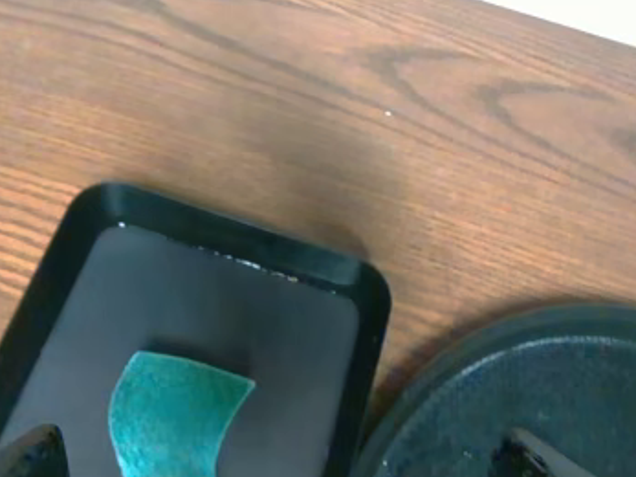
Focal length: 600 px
Q1. Which is farther away in this picture, the green sponge at (165, 466) or the small rectangular black tray at (239, 285)?
A1. The small rectangular black tray.

Q2. What's the camera's distance to the surface at (59, 99) (millimeters)?
A2. 397 mm.

Q3. So how far is the small rectangular black tray at (239, 285) from the surface at (525, 246) (millimeters)?
A3. 193 mm.

Q4. How far from the camera would you say the surface at (481, 199) is (millimeters)?
A4. 418 mm.

Q5. The surface at (176, 134) — depth (millimeters)?
A5. 401 mm.

Q6. Please tell me the depth of the surface at (286, 136) as seen from the camera. Report lengths in millimeters.
A6. 414 mm.

Q7. depth of the surface at (569, 96)
Report lengths in millimeters.
A7. 473 mm.

